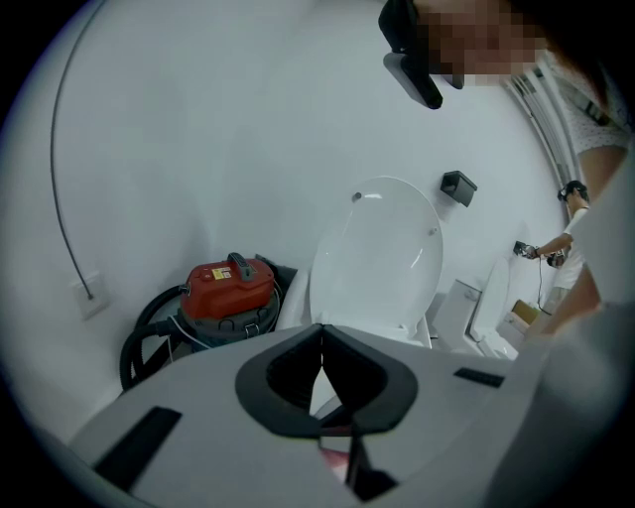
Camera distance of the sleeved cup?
No sleeved cup in this image

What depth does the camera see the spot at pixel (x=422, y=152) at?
About 57.8 cm

